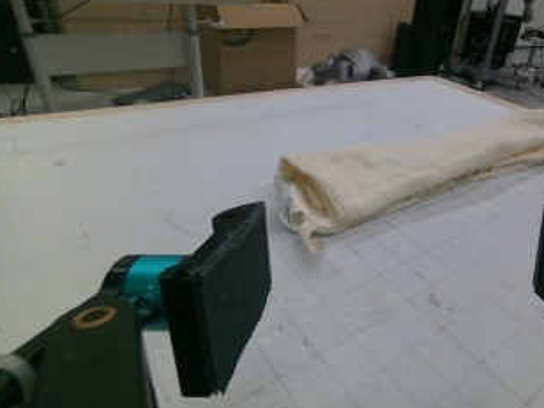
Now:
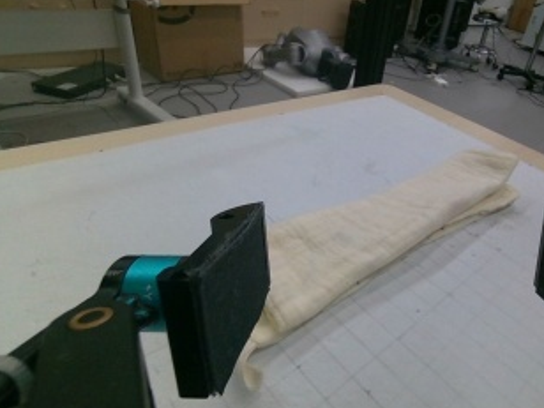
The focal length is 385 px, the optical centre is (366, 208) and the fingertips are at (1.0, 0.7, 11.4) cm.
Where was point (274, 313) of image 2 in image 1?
[335, 205]
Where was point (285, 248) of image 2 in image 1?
[343, 165]
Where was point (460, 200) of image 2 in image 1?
[506, 142]
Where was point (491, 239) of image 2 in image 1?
[538, 182]
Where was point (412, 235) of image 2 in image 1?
[460, 163]
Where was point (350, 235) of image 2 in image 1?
[402, 160]
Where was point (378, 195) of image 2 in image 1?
[428, 139]
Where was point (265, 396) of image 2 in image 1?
[326, 267]
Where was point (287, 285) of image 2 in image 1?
[345, 187]
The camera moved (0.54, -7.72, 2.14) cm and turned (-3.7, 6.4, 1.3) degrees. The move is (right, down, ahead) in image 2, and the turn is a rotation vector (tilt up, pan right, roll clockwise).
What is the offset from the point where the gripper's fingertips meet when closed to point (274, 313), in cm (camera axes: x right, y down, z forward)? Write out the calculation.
Same point in image 1: (335, 205)
Lens distortion: small
Without the rotation = (335, 205) rotated by (3.7, -6.4, -1.3) degrees = (291, 181)
Disparity in y = 181 - 313 = -132 px
Pixels from centre = 181 - 208 = -27 px
Depth = (focal length * move down - pixels from centre * move ahead) / disparity = (385 * (-7.72) - (-27) * 2.14) / (-132) = (-2972.2 - (-57.78)) / (-132) = -2914.42 / (-132) = 22.1 cm
Right of the camera = (x - centre x) * depth / focal length = (274 - 366) * 22.1 / 385 = -5.3 cm
Down from the camera = (y - centre y) * depth / focal length = (313 - 208) * 22.1 / 385 = 6.0 cm
From the fingertips = (right, down, depth) - fingertips = (-5.3, 6.0, 22.1) - (1.0, 0.7, 11.4) = (-6.3, 5.3, 10.7) cm
Is that point where the fingertips would close? no
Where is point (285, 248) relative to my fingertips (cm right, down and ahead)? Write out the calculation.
Same point in image 1: (343, 165)
Lens distortion: small
Without the rotation = (343, 165) rotated by (3.7, -6.4, -1.3) degrees = (298, 140)
Disparity in y = 140 - 248 = -108 px
Pixels from centre = 140 - 208 = -68 px
Depth = (focal length * move down - pixels from centre * move ahead) / disparity = (385 * (-7.72) - (-68) * 2.14) / (-108) = (-2972.2 - (-145.52)) / (-108) = -2826.68 / (-108) = 26.2 cm
Right of the camera = (x - centre x) * depth / focal length = (285 - 366) * 26.2 / 385 = -5.5 cm
Down from the camera = (y - centre y) * depth / focal length = (248 - 208) * 26.2 / 385 = 2.7 cm
From the fingertips = (right, down, depth) - fingertips = (-5.5, 2.7, 26.2) - (1.0, 0.7, 11.4) = (-6.5, 2.0, 14.8) cm
Is that point where the fingertips would close? no
